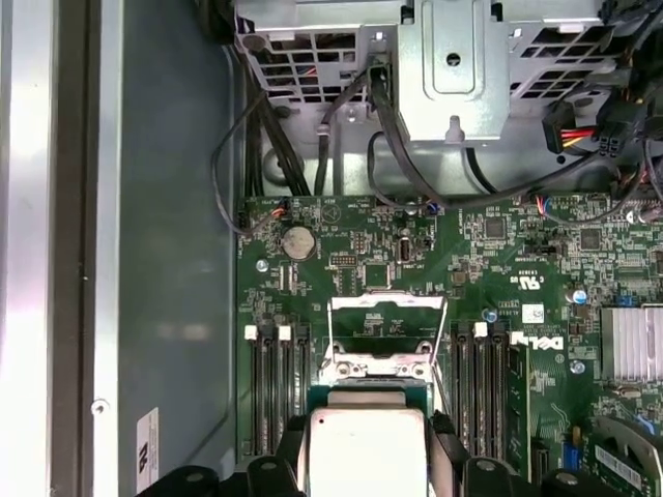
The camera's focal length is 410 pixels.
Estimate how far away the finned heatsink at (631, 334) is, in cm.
23.9
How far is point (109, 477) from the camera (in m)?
0.111
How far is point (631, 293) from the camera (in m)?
0.249
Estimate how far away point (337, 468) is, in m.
0.148
